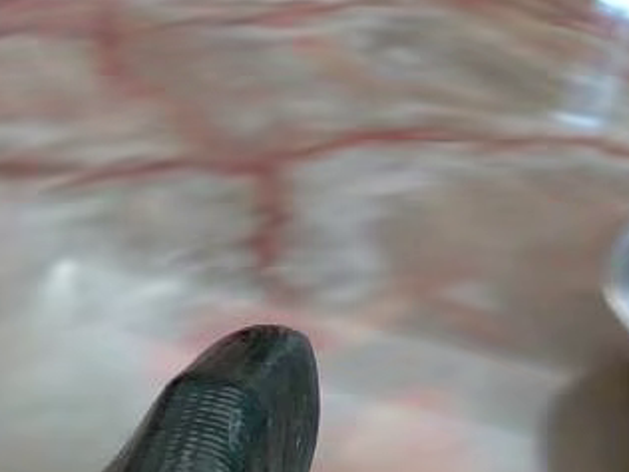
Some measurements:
Of the two, the spot at x=323, y=271 and the spot at x=502, y=26, the one nearest the camera is the spot at x=323, y=271.
The nearer to the camera, of the spot at x=283, y=38 and the spot at x=10, y=100, is the spot at x=10, y=100.
Comparing the spot at x=198, y=279 with the spot at x=255, y=206, the nearer to the camera is the spot at x=198, y=279.
